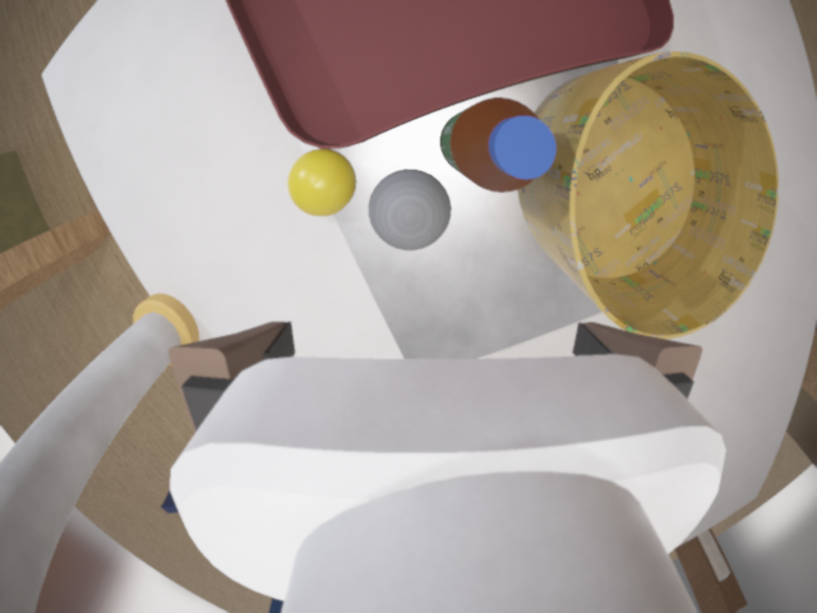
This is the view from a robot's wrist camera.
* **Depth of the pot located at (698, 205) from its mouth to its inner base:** 11.4 cm
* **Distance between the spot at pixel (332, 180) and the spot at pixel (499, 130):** 14.7 cm
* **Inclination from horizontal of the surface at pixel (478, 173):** 63°
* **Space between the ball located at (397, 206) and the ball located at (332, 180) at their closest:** 1.4 cm
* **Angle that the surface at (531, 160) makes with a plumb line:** 90°
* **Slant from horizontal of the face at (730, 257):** 89°
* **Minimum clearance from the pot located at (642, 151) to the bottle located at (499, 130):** 1.2 cm
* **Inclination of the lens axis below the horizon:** 64°
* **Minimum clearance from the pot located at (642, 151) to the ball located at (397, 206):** 6.4 cm
